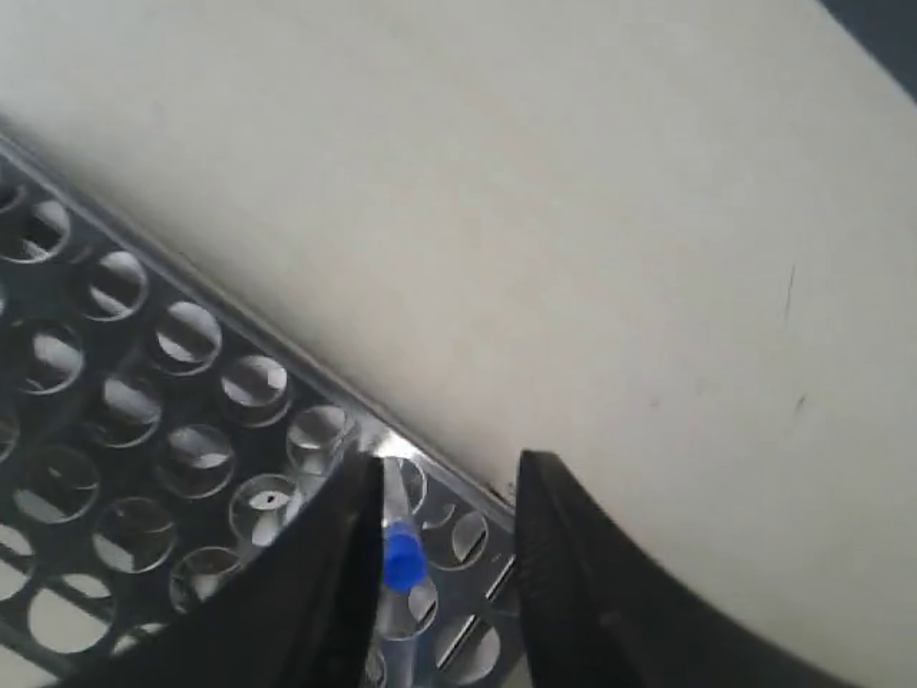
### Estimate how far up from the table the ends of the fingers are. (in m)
~0.185 metres

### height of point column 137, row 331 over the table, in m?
~0.084 metres

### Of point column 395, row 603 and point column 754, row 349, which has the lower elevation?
point column 754, row 349

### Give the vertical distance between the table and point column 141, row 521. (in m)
~0.081 metres

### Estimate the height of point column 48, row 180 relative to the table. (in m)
~0.085 metres

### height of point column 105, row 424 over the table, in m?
~0.083 metres

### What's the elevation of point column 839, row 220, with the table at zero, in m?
~0.000 metres

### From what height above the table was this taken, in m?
~0.302 metres

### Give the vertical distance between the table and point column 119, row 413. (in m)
~0.083 metres

